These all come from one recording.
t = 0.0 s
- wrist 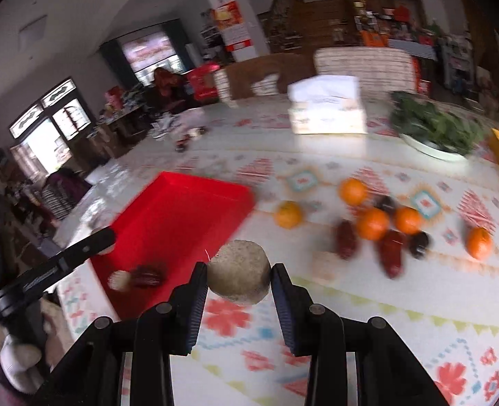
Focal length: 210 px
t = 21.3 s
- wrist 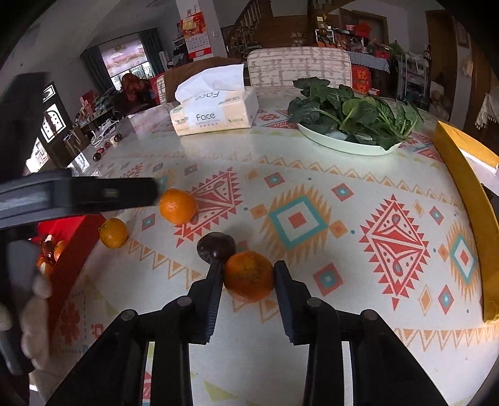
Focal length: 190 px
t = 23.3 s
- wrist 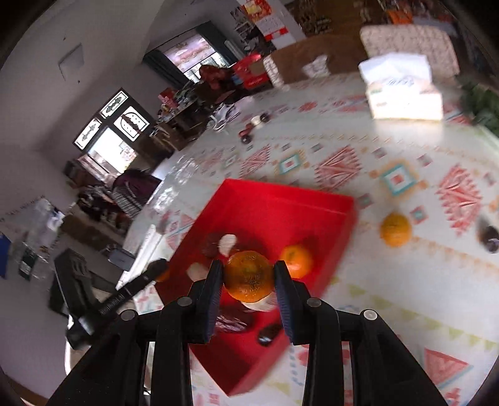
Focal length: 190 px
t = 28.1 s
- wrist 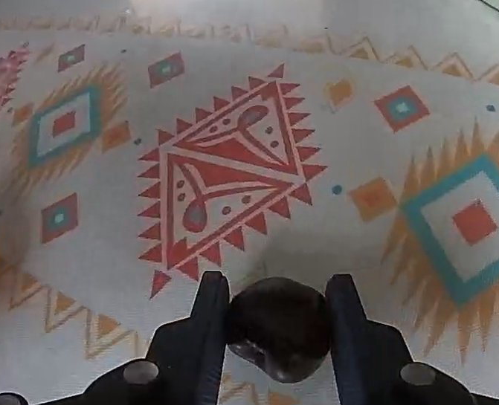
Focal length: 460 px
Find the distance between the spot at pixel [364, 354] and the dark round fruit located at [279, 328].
~2.6 centimetres
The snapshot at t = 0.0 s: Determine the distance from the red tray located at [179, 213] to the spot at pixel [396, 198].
~32.6 centimetres
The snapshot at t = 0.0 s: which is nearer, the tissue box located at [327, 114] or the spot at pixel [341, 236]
The spot at pixel [341, 236]
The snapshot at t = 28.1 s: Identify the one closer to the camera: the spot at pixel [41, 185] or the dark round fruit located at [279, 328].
The dark round fruit located at [279, 328]
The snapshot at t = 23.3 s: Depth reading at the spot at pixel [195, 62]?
~415.5 centimetres
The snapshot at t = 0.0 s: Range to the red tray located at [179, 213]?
~33.5 centimetres
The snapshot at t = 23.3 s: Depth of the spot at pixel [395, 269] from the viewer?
~13.6 centimetres
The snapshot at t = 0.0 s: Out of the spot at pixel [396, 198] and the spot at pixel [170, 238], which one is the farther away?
The spot at pixel [170, 238]
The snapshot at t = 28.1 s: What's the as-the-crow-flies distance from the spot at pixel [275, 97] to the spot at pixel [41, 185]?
~10.8 centimetres
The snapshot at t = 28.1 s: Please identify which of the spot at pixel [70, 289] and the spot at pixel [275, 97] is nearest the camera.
The spot at pixel [70, 289]
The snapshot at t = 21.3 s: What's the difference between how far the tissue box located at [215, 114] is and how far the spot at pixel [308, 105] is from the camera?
~5.5 centimetres
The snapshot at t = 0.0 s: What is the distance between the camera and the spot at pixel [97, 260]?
~29.8 centimetres
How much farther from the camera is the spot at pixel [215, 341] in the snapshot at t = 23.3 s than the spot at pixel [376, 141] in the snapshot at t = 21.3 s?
3.7 centimetres
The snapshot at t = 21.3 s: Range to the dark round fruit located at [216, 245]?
~12.9 centimetres
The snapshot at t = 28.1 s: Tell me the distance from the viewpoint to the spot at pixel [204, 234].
~15.5 centimetres
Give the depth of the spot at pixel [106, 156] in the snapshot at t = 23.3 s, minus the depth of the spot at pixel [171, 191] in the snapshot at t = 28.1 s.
355.6 centimetres
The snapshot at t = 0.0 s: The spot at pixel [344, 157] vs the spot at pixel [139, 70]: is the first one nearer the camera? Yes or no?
Yes
